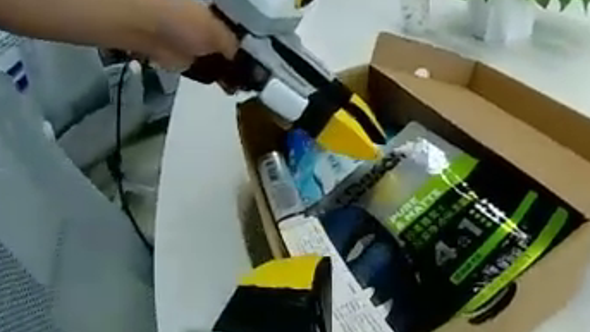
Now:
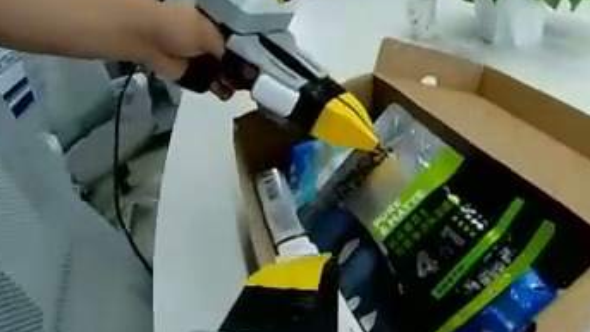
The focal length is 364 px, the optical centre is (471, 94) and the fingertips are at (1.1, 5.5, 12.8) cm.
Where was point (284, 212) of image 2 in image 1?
[285, 192]
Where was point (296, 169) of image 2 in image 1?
[295, 153]
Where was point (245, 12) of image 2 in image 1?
[265, 16]
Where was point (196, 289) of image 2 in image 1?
[198, 272]
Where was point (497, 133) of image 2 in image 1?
[484, 122]
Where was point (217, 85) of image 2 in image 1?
[223, 79]
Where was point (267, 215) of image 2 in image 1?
[268, 195]
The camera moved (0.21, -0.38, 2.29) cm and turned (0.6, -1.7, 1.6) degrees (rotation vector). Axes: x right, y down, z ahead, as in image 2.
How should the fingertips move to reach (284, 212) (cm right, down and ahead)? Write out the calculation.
In image 1: (285, 192)
Lens distortion: too large to triangulate
Depth: about 24.6 cm
Right of the camera: about -14.5 cm
Down from the camera: about 9.2 cm
From the fingertips = (right, down, depth) - fingertips = (-14.5, 9.2, 24.6) - (1.1, 5.5, 12.8) = (-15.6, 3.7, 11.8) cm
Would closing now pinch that exact spot? no
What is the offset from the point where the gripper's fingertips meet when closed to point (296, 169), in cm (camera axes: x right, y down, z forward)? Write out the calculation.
In image 1: (295, 153)
Lens distortion: large, but it mostly cancels out here
Without the rotation = (295, 153) rotated by (-0.6, 1.7, -1.6) degrees = (310, 161)
Shift in x = 310 - 296 = 14 px
Pixels from centre = 310 - 471 = -161 px
Depth = (focal length * move right - pixels from centre * move ahead) / shift = (364 * 0.21 - (-161) * 2.29) / 14 = (76.44 - (-368.69)) / 14 = 445.13 / 14 = 31.8 cm
Right of the camera: about -16.9 cm
Down from the camera: about 7.3 cm
From the fingertips = (right, down, depth) - fingertips = (-16.9, 7.3, 31.8) - (1.1, 5.5, 12.8) = (-18.0, 1.8, 19.0) cm
Would closing now pinch that exact spot? no
